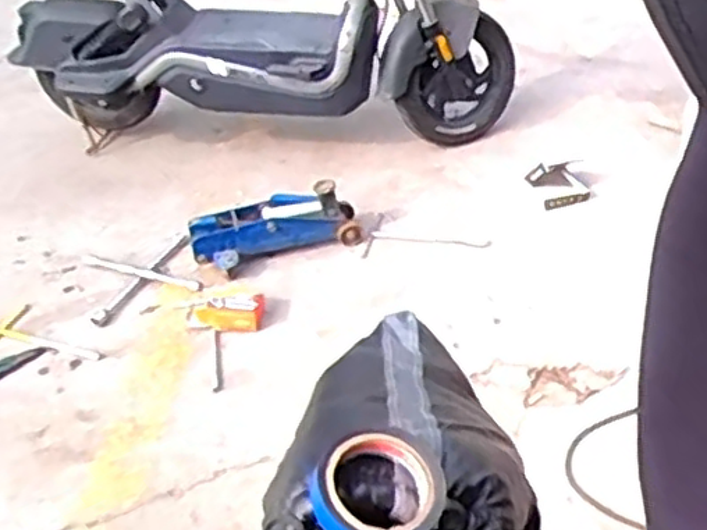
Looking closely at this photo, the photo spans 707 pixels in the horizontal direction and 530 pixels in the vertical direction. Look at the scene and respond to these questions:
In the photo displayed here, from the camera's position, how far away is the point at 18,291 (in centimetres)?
181.9

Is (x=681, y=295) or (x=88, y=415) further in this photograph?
(x=88, y=415)

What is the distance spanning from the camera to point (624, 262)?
73.28 inches

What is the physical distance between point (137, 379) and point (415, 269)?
647 mm

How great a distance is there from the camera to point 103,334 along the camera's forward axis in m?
1.75

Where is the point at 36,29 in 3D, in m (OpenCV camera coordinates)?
(-0.722, -0.536, 1.976)

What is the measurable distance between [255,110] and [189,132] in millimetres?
188

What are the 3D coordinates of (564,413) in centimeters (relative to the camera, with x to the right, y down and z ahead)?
(39.3, 27.8, 156.7)

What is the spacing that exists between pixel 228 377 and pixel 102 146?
0.83 metres

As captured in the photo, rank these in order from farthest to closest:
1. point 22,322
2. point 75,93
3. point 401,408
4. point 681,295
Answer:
point 75,93
point 22,322
point 401,408
point 681,295

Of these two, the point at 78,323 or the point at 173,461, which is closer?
the point at 173,461

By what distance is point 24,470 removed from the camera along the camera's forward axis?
150.8 centimetres

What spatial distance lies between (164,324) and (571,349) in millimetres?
833

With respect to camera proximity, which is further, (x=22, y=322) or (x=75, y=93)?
(x=75, y=93)

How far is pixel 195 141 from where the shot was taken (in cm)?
223.8

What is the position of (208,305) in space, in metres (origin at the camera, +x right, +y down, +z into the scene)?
(-0.296, 0.083, 1.742)

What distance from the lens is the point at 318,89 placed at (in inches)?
83.13

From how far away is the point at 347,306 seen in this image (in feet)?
6.08

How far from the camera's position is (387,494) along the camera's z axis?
0.38m

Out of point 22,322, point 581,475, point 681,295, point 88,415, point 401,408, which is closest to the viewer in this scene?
point 681,295

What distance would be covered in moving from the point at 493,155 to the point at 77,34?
105.1 centimetres

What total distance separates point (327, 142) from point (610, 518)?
4.174ft

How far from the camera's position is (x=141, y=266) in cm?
190.3
